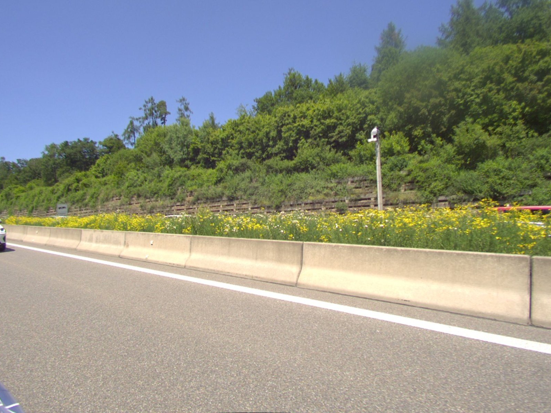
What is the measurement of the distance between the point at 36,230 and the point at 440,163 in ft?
91.9

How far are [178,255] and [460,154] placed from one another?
2582 centimetres

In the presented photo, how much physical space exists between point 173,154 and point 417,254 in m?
55.3

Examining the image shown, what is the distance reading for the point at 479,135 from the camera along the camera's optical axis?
25628mm

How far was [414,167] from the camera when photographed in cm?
2874

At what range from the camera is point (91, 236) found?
12.5 metres

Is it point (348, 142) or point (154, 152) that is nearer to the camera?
point (348, 142)

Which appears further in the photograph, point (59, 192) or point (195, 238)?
point (59, 192)

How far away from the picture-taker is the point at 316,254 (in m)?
6.46

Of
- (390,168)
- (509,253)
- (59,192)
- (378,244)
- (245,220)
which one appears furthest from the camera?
(59,192)

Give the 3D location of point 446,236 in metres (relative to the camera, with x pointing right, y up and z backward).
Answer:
(2.68, -0.46, -5.58)

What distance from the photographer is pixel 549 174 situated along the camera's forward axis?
23361 mm

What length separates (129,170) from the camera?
61425 mm

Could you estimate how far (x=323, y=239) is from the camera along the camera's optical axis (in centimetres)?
736

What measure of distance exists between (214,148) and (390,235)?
4683 cm

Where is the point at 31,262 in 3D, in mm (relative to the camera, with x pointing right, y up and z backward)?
(-7597, -1696, -10308)

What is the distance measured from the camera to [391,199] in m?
28.8

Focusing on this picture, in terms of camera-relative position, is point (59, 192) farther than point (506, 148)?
Yes

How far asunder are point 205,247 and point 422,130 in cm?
2880

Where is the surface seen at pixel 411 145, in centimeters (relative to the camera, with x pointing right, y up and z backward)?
(1336, 585, -3482)

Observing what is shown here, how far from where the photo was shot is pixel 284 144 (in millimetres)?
42539

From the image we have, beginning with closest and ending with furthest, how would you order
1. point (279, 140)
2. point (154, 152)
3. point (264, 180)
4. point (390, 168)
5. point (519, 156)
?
point (519, 156) < point (390, 168) < point (264, 180) < point (279, 140) < point (154, 152)

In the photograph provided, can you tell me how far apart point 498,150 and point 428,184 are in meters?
5.06
